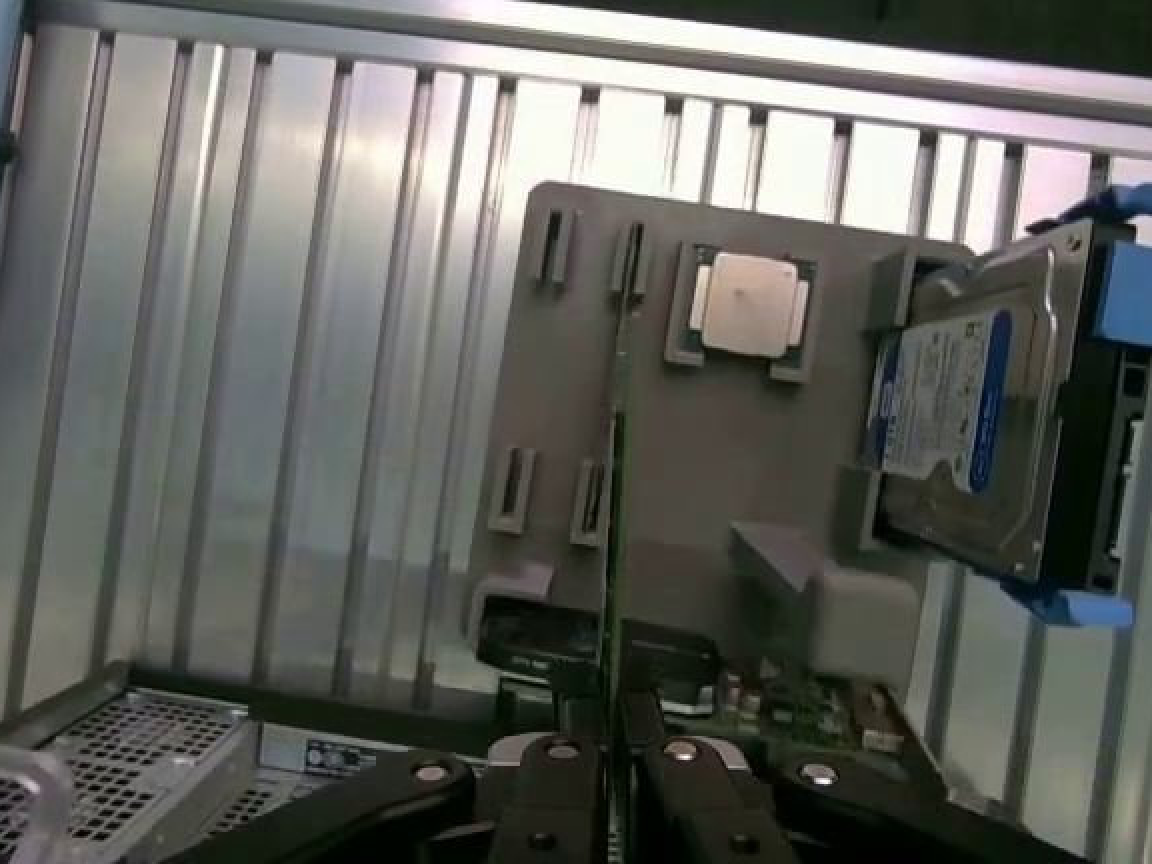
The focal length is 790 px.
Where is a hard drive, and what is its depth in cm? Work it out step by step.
Location: (1005, 409)
Endpoints: (981, 568), (1032, 236)
Apparent span = sqrt((1032 - 981)^2 + (568 - 236)^2) = 336 px
Actual span: about 10.1 cm
Distance from the camera = focal length * actual span / apparent span = 790 * 10.1 / 336 = 23.7 cm
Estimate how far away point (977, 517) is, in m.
0.24
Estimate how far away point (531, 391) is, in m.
0.36
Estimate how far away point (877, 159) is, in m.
0.36
